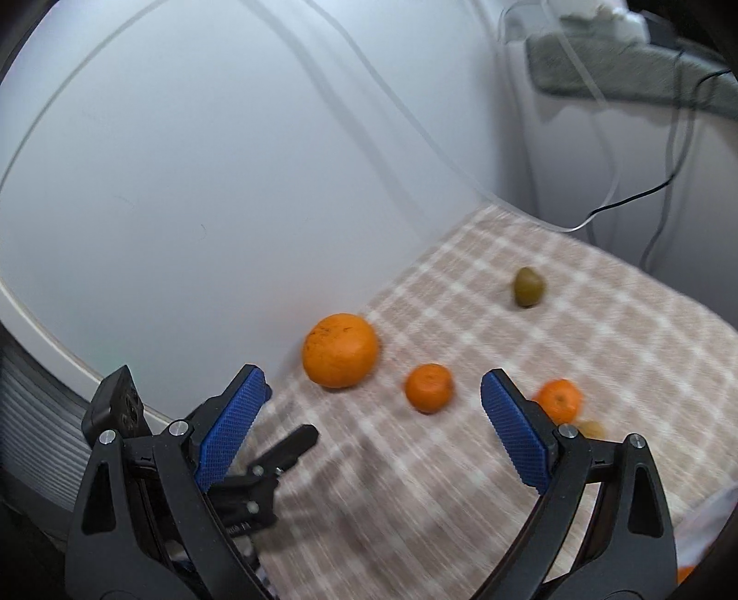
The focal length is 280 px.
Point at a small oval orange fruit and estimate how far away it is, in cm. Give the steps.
Position in the image: (342, 346)
Opposite edges: (301, 350), (378, 350)
Apparent size = 378 - 301 = 77 px
Physical size ~ 6.8 cm
Distance from the camera = focal length * physical size / apparent size = 280 * 6.8 / 77 = 24.7 cm
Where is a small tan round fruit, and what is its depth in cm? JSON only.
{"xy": [529, 286], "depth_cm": 21.3}
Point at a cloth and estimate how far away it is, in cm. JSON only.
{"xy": [403, 503], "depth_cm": 16.3}
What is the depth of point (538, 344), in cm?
20.0
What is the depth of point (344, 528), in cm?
16.2
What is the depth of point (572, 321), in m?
0.194
